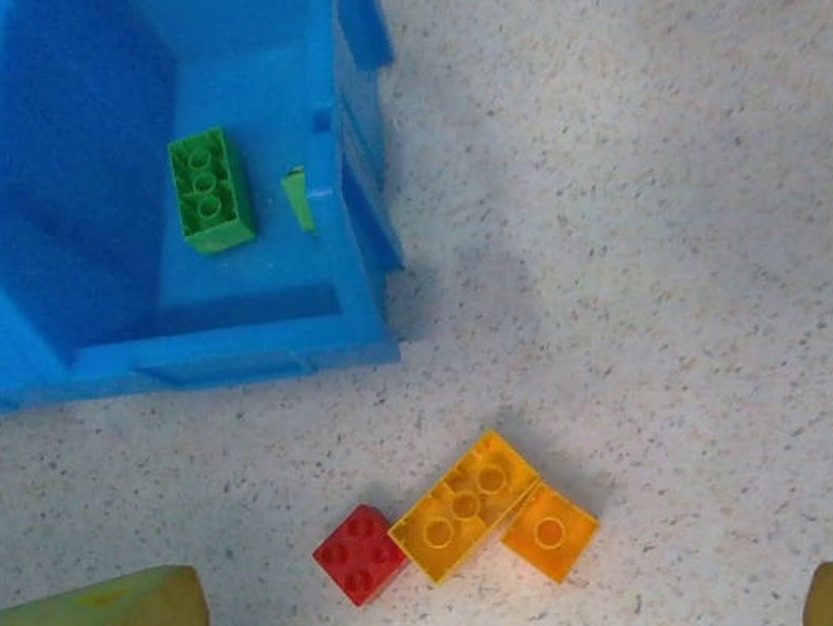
**Question:** After rotating the frame by 180°, which direction from the small red lego located at (357, 554), right or left, would you look to find the green brick located at (214, 205)?
**Answer:** right

**Question:** Trimming the picture from its left side, which would disappear sooner: the yellow lego located at (549, 533) or the green brick located at (214, 205)?
**Answer:** the green brick

**Question:** If a person has spotted the small red lego located at (357, 554), is looking rightward in the picture the right advice for finding the yellow lego located at (549, 533)?
**Answer:** yes

